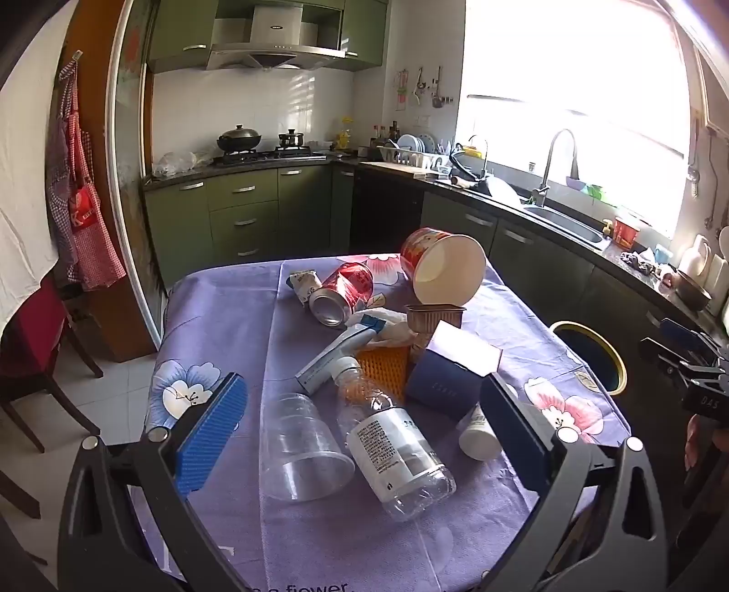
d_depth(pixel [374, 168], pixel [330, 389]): 1.09 m.
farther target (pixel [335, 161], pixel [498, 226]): Pixel [335, 161].
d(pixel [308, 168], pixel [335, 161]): 0.19 m.
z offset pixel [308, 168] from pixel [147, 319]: 0.67 m.
